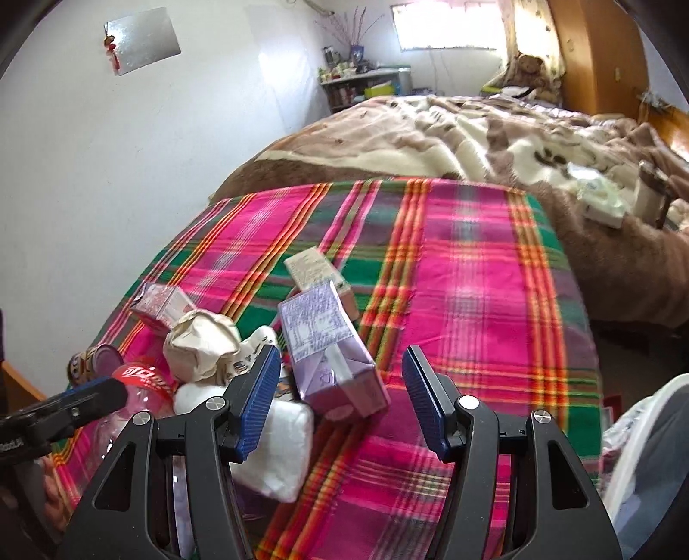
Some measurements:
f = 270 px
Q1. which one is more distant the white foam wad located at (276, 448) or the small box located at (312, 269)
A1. The small box

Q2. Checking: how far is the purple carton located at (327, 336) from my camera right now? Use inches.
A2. ~5.1 inches

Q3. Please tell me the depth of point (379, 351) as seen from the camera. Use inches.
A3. ~6.9 inches

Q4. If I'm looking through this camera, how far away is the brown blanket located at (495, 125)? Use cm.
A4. ~54.9 centimeters

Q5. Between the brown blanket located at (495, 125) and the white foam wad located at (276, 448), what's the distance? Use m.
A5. ~0.837 meters

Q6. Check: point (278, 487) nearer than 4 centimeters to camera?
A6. No

